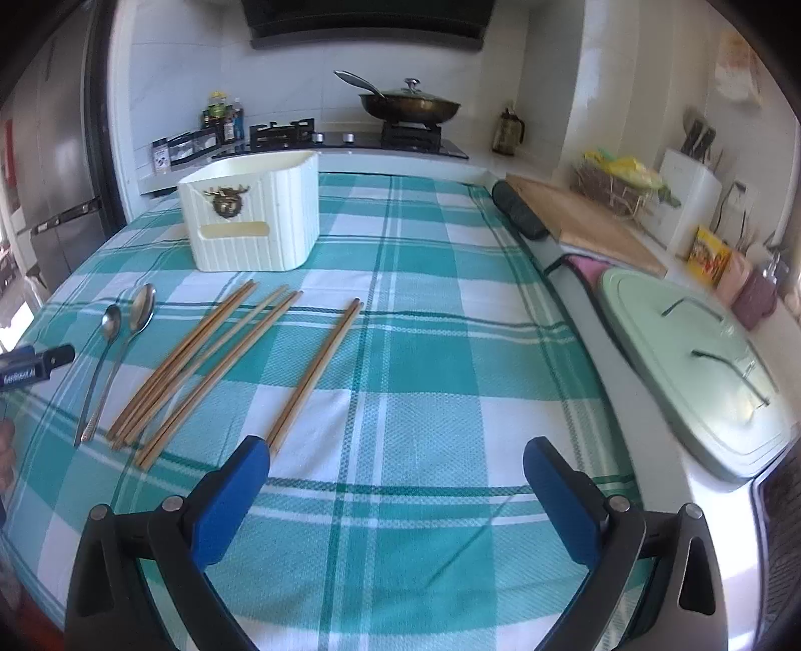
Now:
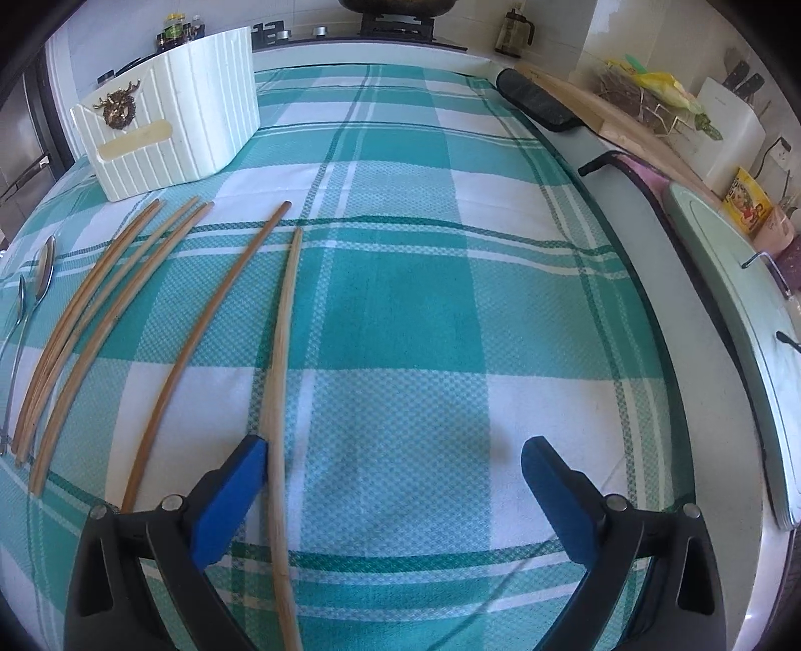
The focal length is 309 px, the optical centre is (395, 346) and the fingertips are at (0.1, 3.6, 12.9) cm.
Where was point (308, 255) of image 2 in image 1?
[375, 333]
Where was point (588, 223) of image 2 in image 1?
[549, 307]
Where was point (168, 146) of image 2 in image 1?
[264, 242]
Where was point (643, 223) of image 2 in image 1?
[583, 304]
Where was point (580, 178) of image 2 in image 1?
[546, 275]
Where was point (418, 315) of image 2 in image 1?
[441, 367]
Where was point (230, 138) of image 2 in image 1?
[306, 243]
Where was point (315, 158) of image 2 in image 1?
[367, 267]
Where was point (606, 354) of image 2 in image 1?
[556, 386]
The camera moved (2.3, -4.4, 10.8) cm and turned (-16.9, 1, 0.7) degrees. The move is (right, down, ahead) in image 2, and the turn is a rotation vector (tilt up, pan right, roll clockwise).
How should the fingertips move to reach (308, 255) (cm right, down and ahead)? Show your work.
Same point in image 1: (375, 333)
Lens distortion: too large to triangulate
Estimated depth ≈ 15.4 cm
Right of the camera ≈ -4.6 cm
Down from the camera ≈ -4.8 cm
Offset = (right, down, depth) - fingertips = (-4.6, -4.8, 15.4) - (0.1, 3.6, 12.9) = (-4.7, -8.4, 2.5) cm
Between the fingers? no
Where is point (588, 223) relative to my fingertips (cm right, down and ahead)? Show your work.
Same point in image 1: (549, 307)
Lens distortion: too large to triangulate
Estimated depth ≈ 18.5 cm
Right of the camera ≈ 14.5 cm
Down from the camera ≈ -9.3 cm
Offset = (right, down, depth) - fingertips = (14.5, -9.3, 18.5) - (0.1, 3.6, 12.9) = (14.4, -12.9, 5.6) cm
Between the fingers? no
